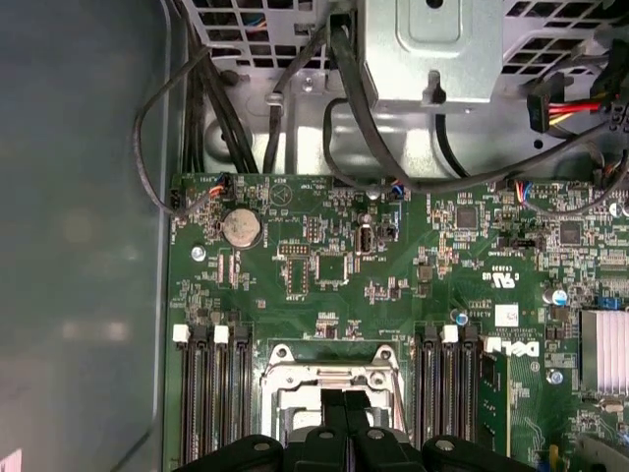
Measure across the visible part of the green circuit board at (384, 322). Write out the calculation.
True size ≈ 22.5 cm
Edges: (167, 322), (579, 323)
Size in the image = sqrt((579 - 167)^2 + (323 - 322)^2) = 412 px
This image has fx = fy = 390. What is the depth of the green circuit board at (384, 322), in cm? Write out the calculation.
Depth = focal length * true size / size in the image = 390 * 22.5 / 412 = 21.3 cm
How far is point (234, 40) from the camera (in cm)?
19.5
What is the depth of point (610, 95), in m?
0.14
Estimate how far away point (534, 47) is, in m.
0.20
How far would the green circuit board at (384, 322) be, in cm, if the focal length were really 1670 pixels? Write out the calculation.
Depth = focal length * true size / size in the image = 1670 * 22.5 / 412 = 91.2 cm
